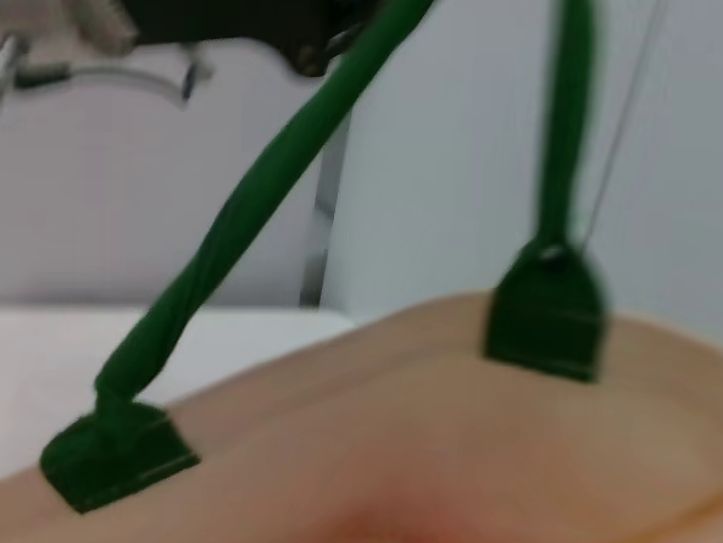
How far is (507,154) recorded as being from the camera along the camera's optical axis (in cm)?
53.9

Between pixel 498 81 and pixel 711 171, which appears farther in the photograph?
pixel 498 81

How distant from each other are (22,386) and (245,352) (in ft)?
0.572

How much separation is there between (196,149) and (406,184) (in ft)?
0.646

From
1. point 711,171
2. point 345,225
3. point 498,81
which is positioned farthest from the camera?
point 345,225

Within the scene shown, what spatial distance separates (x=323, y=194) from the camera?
29.96 inches

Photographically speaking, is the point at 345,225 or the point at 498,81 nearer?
the point at 498,81

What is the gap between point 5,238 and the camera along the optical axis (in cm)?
63.7

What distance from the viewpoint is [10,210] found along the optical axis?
0.631 m

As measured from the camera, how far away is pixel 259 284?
75.5cm

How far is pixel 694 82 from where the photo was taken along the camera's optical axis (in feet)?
1.328

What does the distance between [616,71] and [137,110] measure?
1.313ft

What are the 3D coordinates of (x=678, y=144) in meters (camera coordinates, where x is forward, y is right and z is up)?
(0.415, 0.177, 0.071)

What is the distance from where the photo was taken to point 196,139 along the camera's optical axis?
26.76 inches

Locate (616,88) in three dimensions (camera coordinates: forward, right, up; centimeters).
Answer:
(45.0, 15.5, 11.1)

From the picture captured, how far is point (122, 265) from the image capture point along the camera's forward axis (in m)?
0.687

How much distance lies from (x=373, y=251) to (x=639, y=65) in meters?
0.326

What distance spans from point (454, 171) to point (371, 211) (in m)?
0.134

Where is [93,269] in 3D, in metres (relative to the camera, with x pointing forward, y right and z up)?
(0.676, -0.243, 0.002)

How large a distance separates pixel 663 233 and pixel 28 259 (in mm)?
514

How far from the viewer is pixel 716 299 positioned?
1.304 feet

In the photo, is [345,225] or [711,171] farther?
[345,225]

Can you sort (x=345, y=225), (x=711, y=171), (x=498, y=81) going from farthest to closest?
1. (x=345, y=225)
2. (x=498, y=81)
3. (x=711, y=171)
